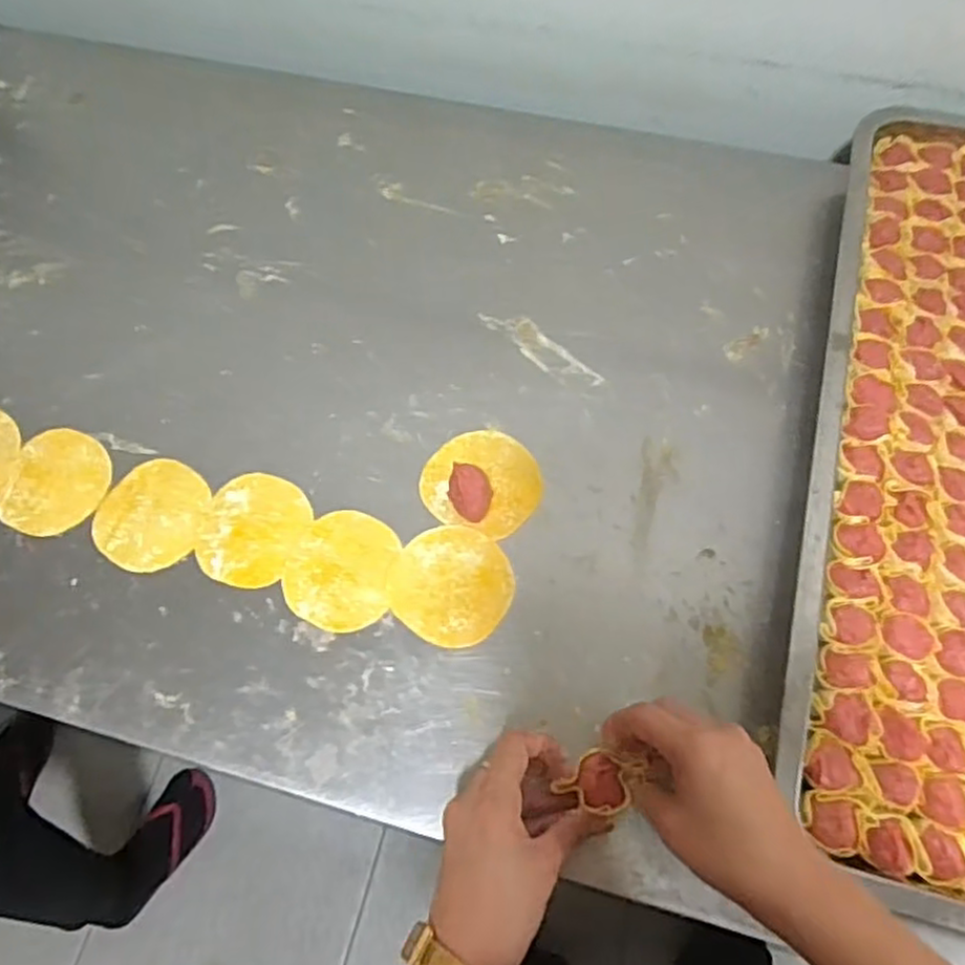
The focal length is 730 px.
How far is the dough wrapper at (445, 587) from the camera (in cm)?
50.6
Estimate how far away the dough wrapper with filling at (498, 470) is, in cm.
52.6
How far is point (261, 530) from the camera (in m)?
0.526
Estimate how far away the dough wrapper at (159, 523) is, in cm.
53.6
